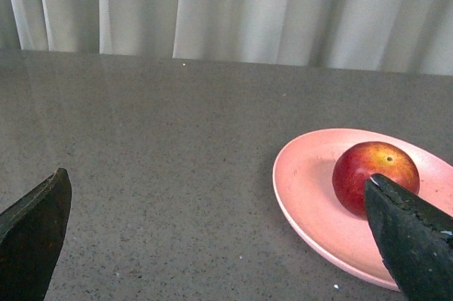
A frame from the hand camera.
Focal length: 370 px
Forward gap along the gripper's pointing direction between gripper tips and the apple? 8.4 inches.
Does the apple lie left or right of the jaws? Right!
